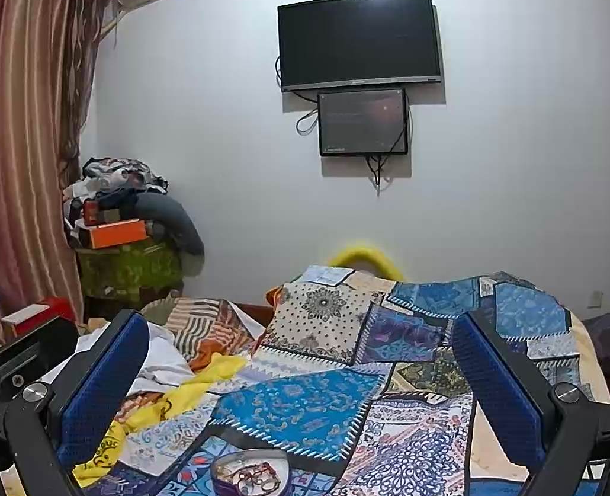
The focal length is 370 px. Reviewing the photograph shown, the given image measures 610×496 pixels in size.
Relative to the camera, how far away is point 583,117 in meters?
1.24

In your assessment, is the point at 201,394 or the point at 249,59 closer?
the point at 201,394

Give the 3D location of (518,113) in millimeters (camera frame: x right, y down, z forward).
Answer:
(956, -571, 1344)

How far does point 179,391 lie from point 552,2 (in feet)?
6.75

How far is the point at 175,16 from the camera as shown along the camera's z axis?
1.71m

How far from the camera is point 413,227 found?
5.338 ft

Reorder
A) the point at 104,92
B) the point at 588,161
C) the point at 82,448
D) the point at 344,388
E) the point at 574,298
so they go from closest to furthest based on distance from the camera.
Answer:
the point at 82,448 < the point at 344,388 < the point at 588,161 < the point at 574,298 < the point at 104,92

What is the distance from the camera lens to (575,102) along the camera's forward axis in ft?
4.05

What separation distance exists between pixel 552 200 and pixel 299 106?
128.1cm

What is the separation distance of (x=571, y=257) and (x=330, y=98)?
1.38m

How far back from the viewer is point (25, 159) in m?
1.48

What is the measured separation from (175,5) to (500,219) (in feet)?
6.87

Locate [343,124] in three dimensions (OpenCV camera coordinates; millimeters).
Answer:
(169, -534, 1528)

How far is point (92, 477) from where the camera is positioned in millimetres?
393

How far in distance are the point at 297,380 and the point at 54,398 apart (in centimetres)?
57.9

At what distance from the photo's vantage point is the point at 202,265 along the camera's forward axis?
6.624 ft

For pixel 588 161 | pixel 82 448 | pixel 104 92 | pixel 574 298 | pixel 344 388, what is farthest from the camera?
pixel 104 92

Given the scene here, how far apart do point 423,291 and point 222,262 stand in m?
1.26

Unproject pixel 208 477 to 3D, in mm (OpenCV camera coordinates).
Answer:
(-122, 303, 398)

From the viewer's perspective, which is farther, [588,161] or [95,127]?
[95,127]

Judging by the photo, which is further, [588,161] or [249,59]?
[249,59]

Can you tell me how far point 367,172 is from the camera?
5.337 ft

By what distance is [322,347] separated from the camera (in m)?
0.81
